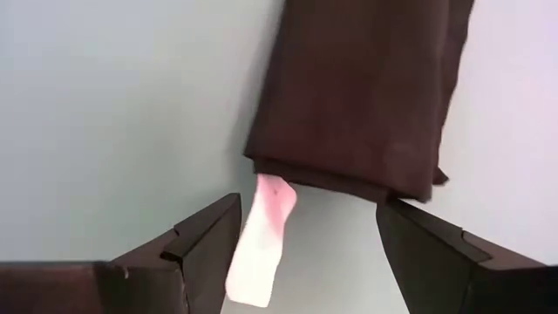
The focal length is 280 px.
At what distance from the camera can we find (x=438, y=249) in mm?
70

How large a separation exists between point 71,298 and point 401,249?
8.3 cm

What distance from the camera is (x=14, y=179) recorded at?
11.8 centimetres

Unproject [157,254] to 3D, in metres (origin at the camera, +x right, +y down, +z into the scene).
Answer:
(-0.027, 0.021, 0.062)

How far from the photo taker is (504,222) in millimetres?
173

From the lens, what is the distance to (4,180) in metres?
0.117

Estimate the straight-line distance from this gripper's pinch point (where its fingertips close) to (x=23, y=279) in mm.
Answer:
86

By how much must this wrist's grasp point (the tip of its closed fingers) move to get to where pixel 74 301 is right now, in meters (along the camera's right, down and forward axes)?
(-0.036, -0.001, -0.074)

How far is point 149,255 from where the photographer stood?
0.202 ft

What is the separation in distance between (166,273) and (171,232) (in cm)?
2.0

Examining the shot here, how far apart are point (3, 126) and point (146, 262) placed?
11.2 centimetres

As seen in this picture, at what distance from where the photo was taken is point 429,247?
0.073 metres

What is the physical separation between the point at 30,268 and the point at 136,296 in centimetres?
1.5

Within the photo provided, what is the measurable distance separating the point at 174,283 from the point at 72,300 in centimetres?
2.3

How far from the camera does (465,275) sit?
0.201ft

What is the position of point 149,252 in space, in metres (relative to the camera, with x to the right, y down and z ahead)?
(-0.029, 0.021, 0.062)

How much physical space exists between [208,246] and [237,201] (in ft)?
0.095

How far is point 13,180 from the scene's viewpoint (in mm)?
118

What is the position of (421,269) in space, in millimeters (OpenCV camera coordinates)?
(38, 30, 77)

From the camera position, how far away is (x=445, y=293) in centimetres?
6.8
